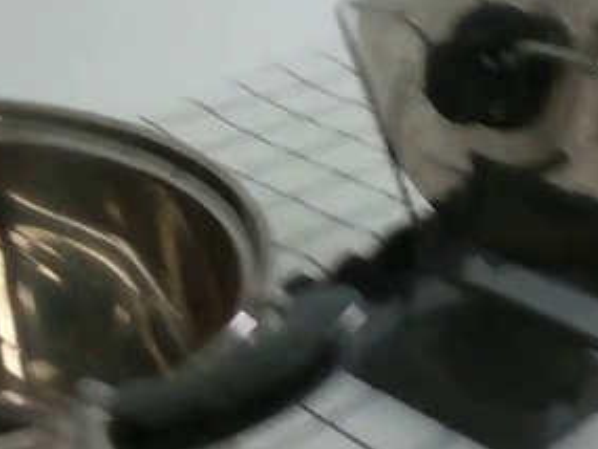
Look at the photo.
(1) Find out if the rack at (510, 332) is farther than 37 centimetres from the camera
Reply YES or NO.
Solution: YES
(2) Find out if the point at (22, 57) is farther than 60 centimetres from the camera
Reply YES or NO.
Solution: YES
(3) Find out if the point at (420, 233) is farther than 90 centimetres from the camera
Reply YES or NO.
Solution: NO
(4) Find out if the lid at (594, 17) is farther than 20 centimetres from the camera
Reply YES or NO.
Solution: YES
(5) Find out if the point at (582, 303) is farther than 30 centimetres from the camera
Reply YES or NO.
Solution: YES
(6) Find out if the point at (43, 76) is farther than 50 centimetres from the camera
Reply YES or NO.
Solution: YES
